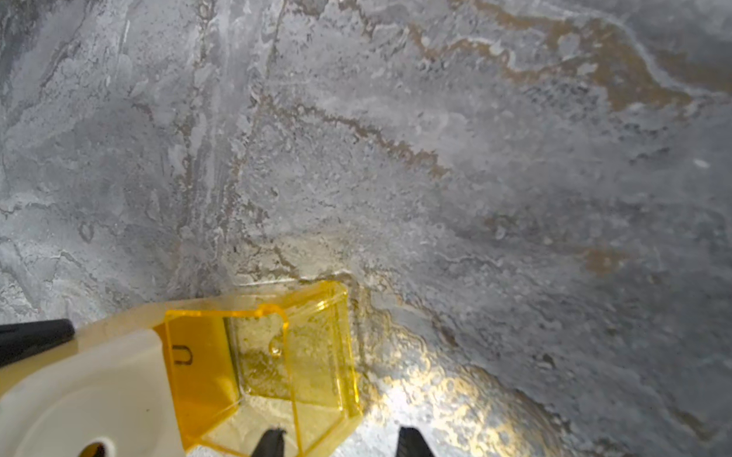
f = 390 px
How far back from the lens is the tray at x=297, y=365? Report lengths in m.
~0.130 metres

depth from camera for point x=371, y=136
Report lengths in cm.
~12.6 centimetres

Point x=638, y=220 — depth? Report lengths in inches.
~3.8 inches

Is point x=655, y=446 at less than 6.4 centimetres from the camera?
No

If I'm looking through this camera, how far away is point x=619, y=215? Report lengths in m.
~0.098 metres

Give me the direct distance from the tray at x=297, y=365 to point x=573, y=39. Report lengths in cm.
~11.7 centimetres

